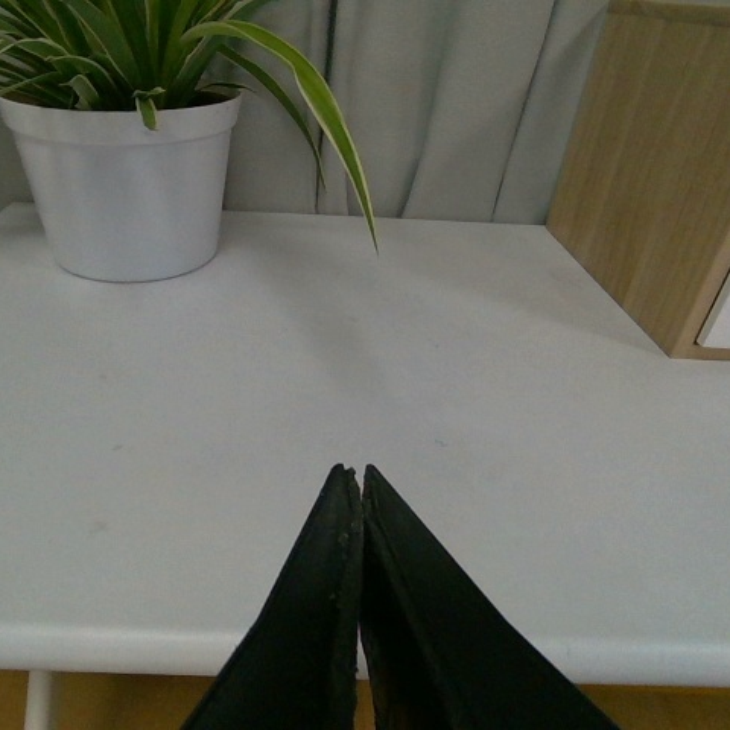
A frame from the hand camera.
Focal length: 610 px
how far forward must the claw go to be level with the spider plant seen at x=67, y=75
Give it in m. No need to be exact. About 0.34 m
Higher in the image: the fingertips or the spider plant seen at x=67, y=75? The spider plant seen at x=67, y=75
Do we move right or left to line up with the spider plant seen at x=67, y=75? Left
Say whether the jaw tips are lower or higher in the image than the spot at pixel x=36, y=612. Higher
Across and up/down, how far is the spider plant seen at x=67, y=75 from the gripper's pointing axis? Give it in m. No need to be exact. 0.15 m left, 0.04 m up
